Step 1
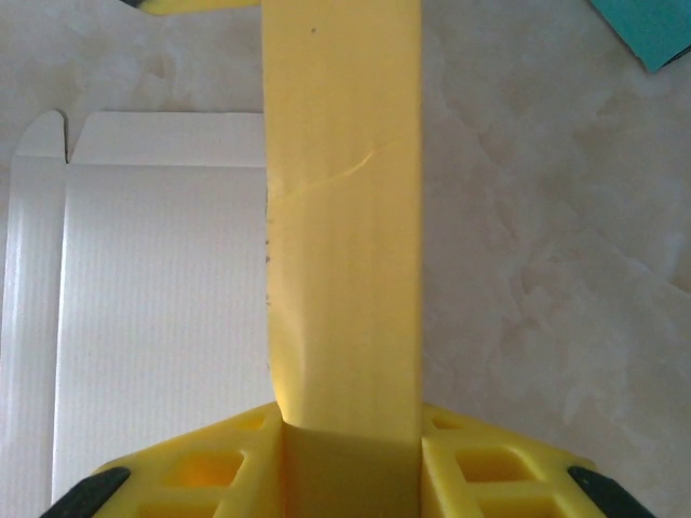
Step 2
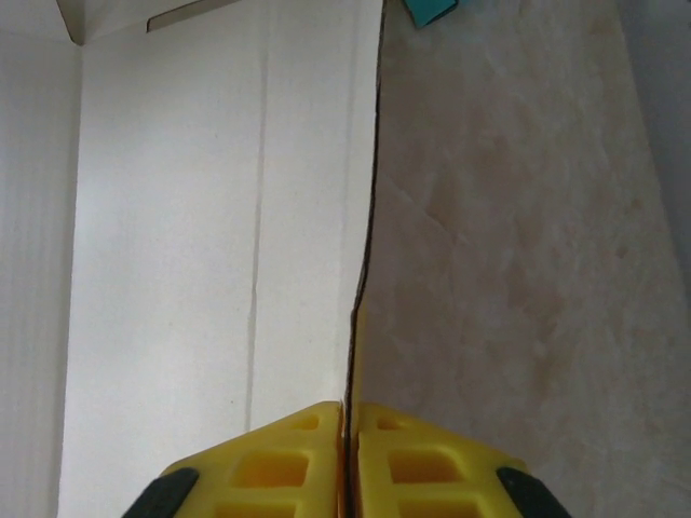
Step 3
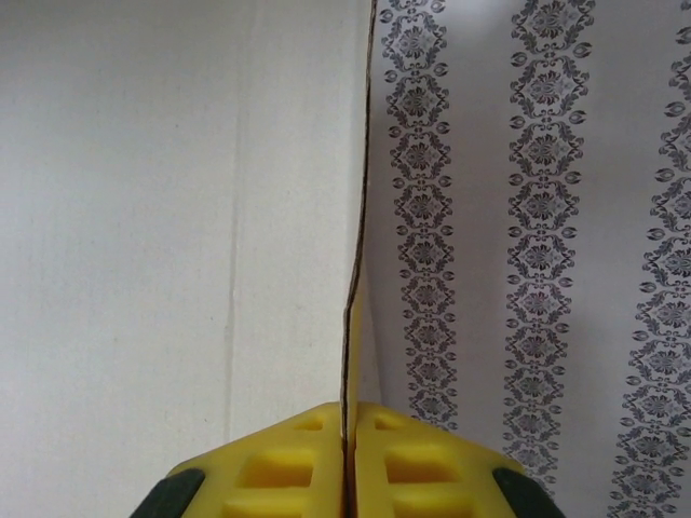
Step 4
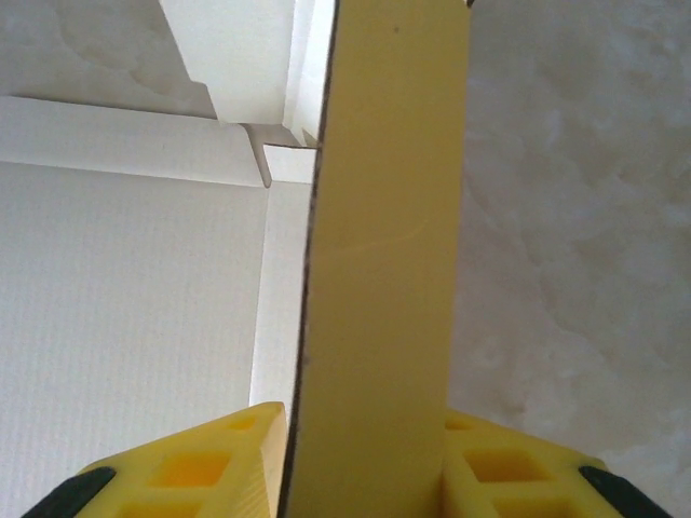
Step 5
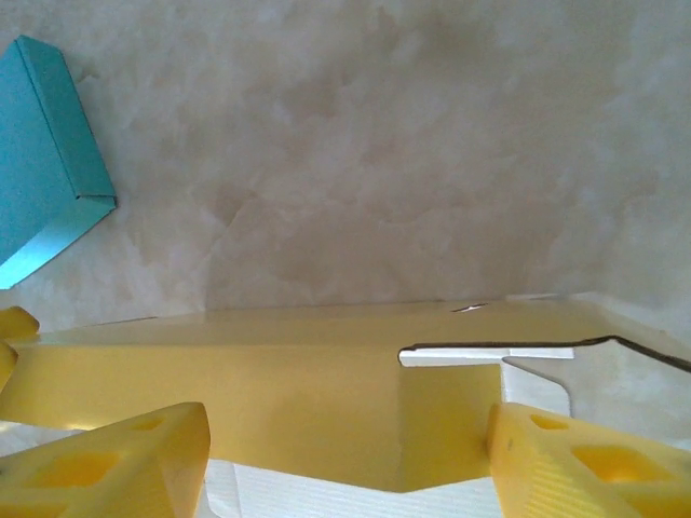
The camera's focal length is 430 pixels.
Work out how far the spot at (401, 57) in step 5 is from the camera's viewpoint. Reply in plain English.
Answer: The distance between the camera and the spot at (401, 57) in step 5 comes out to 21.1cm.
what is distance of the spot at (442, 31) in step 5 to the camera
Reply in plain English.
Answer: The estimated depth of the spot at (442, 31) in step 5 from the camera is 20.1cm.
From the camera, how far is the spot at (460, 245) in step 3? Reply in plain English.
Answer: Measured from the camera, the spot at (460, 245) in step 3 is 51.2cm away.
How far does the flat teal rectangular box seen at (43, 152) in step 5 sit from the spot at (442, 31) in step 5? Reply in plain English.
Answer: The real-world distance between the spot at (442, 31) in step 5 and the flat teal rectangular box seen at (43, 152) in step 5 is approximately 28.9cm.
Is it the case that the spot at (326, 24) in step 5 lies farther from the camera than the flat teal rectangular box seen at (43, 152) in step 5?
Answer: No
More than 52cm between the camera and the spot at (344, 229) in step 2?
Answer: No
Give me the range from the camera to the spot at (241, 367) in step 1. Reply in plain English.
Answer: Looking through the camera, the spot at (241, 367) in step 1 is about 22.4cm away.
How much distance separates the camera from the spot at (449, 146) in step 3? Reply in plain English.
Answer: The spot at (449, 146) in step 3 sits 47.4cm from the camera.
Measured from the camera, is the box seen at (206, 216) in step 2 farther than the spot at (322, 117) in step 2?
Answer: No
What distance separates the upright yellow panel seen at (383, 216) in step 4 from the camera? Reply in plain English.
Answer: As far as I can tell, the upright yellow panel seen at (383, 216) in step 4 is 6.5cm from the camera.
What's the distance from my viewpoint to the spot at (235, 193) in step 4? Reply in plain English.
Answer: The range from the camera to the spot at (235, 193) in step 4 is 19.3cm.
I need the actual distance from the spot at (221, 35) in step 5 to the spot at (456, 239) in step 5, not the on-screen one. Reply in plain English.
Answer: Measured in 3D, the distance from the spot at (221, 35) in step 5 to the spot at (456, 239) in step 5 is 19.0cm.
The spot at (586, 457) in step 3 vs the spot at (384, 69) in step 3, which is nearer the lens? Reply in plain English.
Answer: Looking at the spot at (586, 457) in step 3 and the spot at (384, 69) in step 3, what sits nearer the lens is the spot at (384, 69) in step 3.
